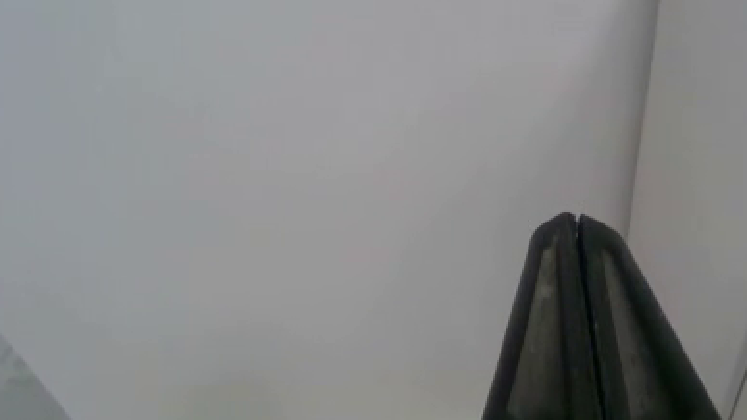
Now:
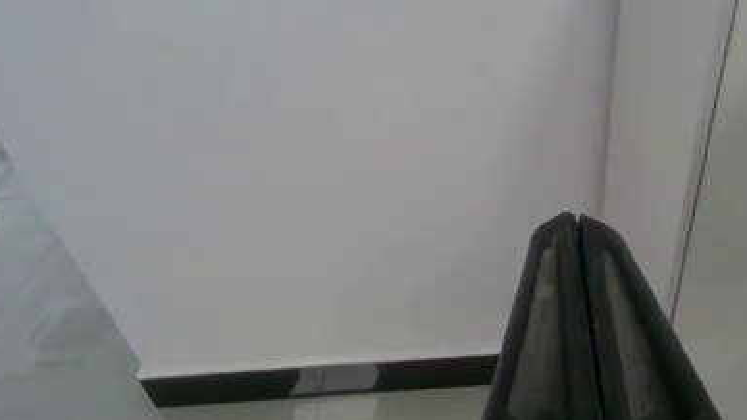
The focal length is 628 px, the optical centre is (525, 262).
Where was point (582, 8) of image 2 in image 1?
[609, 60]
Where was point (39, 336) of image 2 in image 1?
out of view
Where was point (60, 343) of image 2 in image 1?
[7, 408]
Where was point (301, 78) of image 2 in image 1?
[269, 139]
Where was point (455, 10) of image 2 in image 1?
[456, 62]
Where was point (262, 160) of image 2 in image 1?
[225, 231]
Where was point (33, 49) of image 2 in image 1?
out of view
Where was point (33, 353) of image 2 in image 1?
out of view
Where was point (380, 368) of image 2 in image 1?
out of view
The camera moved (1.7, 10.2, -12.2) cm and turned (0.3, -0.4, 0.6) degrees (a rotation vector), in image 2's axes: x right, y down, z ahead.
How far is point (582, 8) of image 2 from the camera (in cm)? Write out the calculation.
Same point in image 1: (609, 60)
Lens distortion: small
Corrected for the turn = (609, 60) rotated by (-0.3, 0.4, -0.6) degrees = (611, 63)
Shift in y = 63 - 8 = 55 px
Pixels from centre = 63 - 262 = -199 px
Depth = (focal length * move down - pixels from centre * move ahead) / shift = (628 * 10.2 - (-199) * (-12.2)) / 55 = (6405.6 - 2427.8) / 55 = 3977.8 / 55 = 72.3 cm
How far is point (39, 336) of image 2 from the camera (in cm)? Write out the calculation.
Same point in image 1: out of view, so can't triangulate
Depth ≈ 113.0 cm
